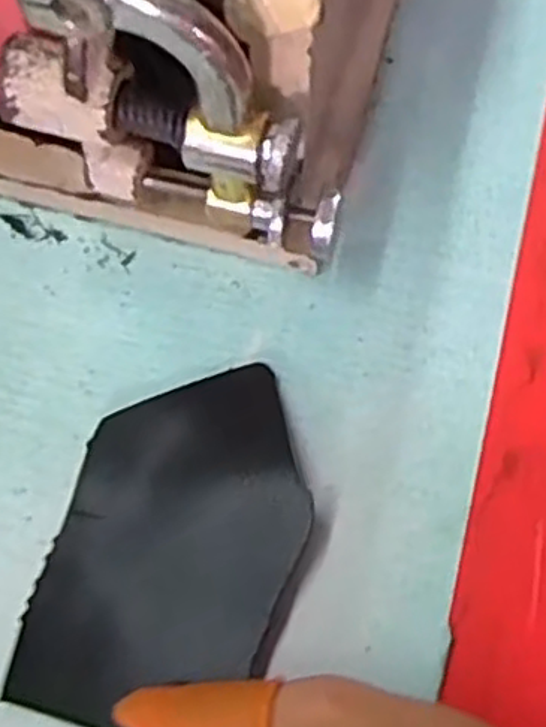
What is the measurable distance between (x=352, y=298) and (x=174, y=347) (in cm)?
6.7

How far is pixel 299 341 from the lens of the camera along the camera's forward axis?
316mm

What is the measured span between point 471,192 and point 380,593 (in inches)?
6.15

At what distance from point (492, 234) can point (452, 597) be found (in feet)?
0.446

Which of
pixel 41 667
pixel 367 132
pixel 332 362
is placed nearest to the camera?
pixel 41 667

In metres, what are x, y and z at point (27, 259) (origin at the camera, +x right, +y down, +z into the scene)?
(-0.089, -0.038, 0.327)

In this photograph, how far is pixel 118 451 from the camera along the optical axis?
29.7 centimetres

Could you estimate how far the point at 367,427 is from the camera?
0.306 m

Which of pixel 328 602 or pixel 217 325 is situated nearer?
pixel 328 602

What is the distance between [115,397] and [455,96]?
181 millimetres

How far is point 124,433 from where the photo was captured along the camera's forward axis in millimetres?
299

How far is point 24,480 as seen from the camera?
294 millimetres

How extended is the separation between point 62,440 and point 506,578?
154mm

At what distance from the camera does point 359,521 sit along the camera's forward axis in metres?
0.295

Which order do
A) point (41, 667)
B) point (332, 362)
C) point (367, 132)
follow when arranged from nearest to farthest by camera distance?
point (41, 667)
point (332, 362)
point (367, 132)

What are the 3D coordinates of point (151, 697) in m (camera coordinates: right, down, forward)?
(-0.035, 0.095, 0.251)

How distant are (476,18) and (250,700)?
28.4 centimetres

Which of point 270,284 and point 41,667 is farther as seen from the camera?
point 270,284

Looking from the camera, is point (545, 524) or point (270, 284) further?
point (270, 284)

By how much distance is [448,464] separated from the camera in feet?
0.986

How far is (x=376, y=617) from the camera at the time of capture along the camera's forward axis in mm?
282

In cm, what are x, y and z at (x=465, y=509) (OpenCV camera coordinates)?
(6.4, 4.9, 29.5)

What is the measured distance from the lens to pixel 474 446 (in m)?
0.303
